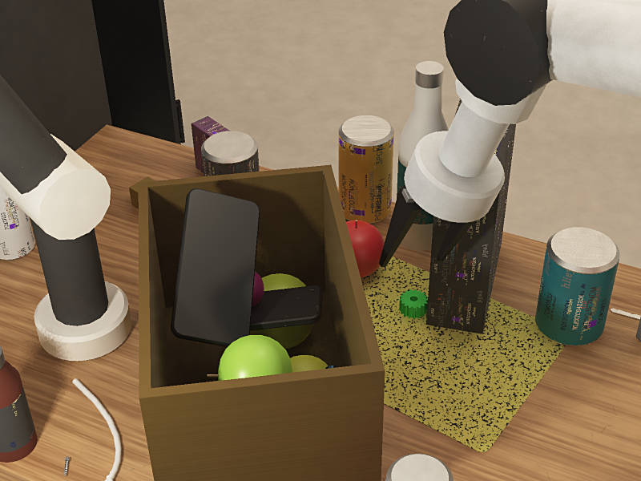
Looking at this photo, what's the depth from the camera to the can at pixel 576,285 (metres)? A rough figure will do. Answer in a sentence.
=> The can at pixel 576,285 sits about 1.04 metres away.
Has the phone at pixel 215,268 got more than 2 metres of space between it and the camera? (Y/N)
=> N
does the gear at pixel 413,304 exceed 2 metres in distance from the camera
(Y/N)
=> N
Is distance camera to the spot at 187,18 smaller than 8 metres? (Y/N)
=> Y
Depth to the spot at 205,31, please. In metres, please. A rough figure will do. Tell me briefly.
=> Around 3.58 metres.
